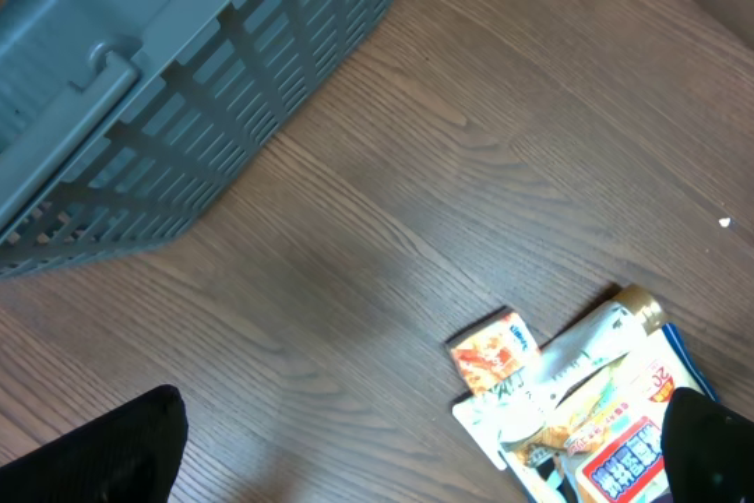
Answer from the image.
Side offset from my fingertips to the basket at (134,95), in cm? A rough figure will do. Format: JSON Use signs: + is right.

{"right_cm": -12}

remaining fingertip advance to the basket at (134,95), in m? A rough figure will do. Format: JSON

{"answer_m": 0.13}

